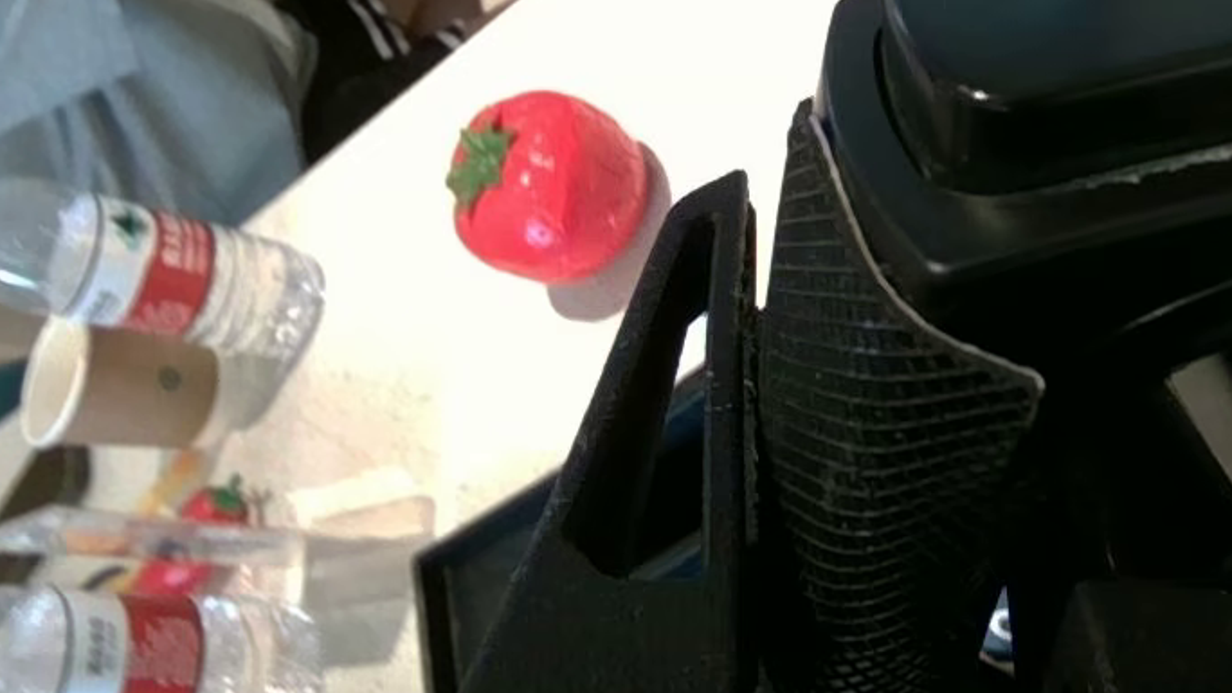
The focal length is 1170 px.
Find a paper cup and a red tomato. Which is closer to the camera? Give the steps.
Paper cup: at (121, 386), depth ≈ 62.5 cm
Red tomato: at (546, 179), depth ≈ 43.7 cm
Depths: 43.7 < 62.5
Closer: red tomato
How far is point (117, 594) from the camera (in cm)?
51.6
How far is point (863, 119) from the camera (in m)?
0.086
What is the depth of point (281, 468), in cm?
62.6
